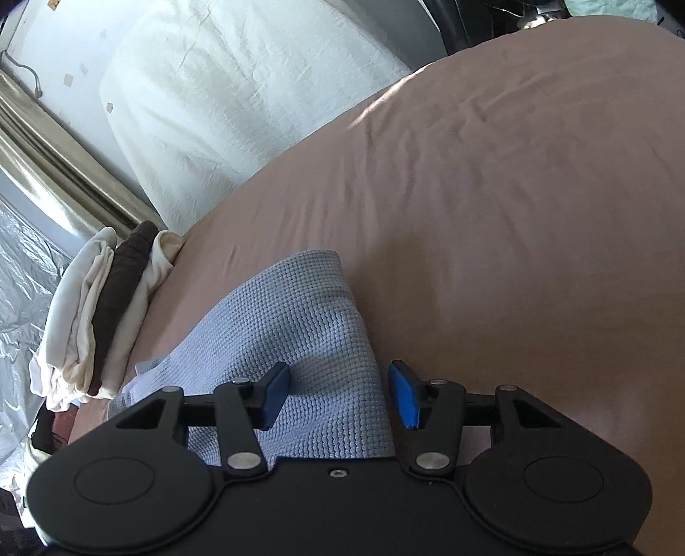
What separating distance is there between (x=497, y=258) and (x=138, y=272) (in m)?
0.583

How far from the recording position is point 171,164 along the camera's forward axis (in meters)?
0.768

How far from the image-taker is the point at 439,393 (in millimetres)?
90

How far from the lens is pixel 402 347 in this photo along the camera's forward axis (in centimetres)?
16.9

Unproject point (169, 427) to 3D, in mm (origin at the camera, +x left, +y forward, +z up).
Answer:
(42, 67, -33)

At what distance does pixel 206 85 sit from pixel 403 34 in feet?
1.726

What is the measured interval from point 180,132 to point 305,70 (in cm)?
36.0

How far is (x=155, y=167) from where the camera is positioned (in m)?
0.792

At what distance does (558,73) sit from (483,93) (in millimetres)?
96

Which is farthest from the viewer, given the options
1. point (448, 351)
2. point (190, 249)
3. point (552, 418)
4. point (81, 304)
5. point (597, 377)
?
point (190, 249)

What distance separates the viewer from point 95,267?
45.2cm

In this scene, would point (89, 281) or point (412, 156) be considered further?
point (89, 281)

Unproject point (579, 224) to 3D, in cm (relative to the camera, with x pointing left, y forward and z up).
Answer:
(-13.2, 13.5, 3.9)

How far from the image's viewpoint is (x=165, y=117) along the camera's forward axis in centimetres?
66.1

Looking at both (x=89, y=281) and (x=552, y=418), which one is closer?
(x=552, y=418)

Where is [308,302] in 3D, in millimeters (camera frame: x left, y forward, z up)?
(14, 154, -3)

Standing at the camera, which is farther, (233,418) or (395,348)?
(395,348)

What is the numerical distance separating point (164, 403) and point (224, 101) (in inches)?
30.54

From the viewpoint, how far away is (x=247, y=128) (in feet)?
2.220

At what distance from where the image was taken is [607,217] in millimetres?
125

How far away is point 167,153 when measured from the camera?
743 millimetres

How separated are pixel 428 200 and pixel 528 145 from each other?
0.308ft

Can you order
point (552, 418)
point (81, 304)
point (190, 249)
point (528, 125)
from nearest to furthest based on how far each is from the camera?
point (552, 418)
point (528, 125)
point (81, 304)
point (190, 249)
